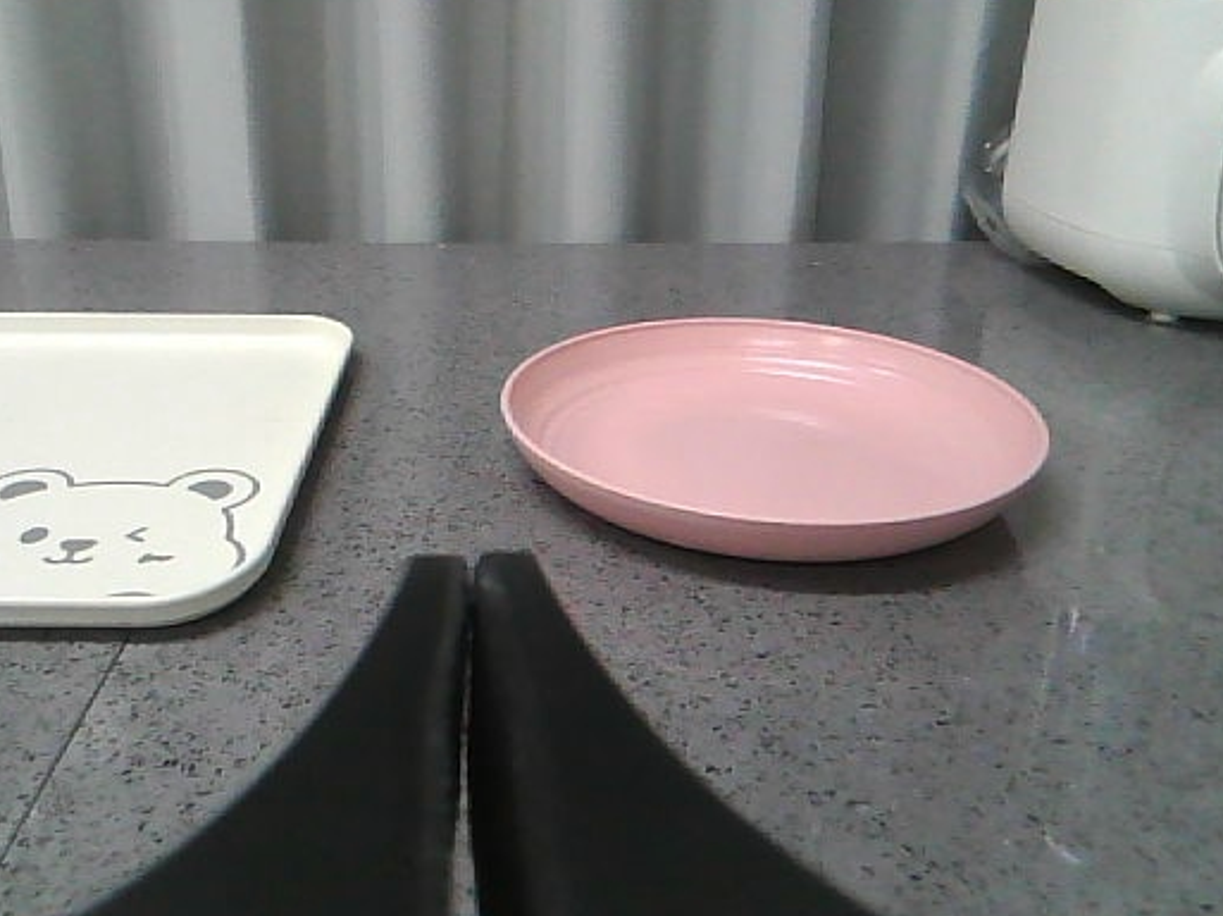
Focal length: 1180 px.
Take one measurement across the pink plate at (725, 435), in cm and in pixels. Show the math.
Real span: about 18.8 cm
Edges: (504, 415), (1041, 464)
Span in pixels = sqrt((1041 - 504)^2 + (464 - 415)^2) = 539 px
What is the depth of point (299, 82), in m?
0.797
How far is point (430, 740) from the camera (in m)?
0.083
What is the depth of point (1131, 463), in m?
0.462
